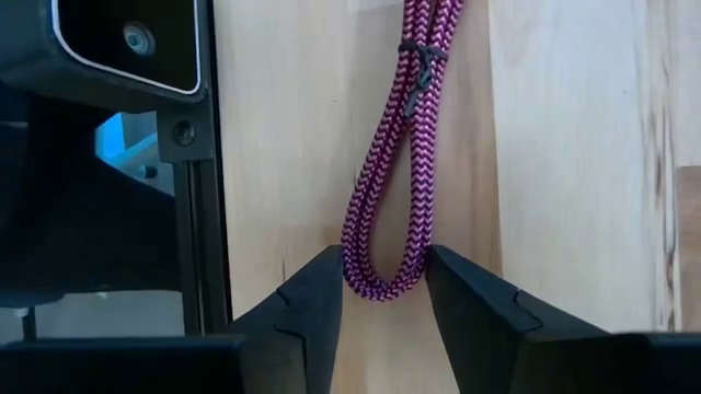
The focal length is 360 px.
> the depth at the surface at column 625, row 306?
9.4 cm.
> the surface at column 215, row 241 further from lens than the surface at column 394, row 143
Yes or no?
Yes.
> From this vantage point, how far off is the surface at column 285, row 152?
11.6 cm.
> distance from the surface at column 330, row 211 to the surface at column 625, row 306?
8.6 cm.
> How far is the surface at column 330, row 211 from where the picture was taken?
11.3 cm.
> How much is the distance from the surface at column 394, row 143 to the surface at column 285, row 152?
3.7 cm.
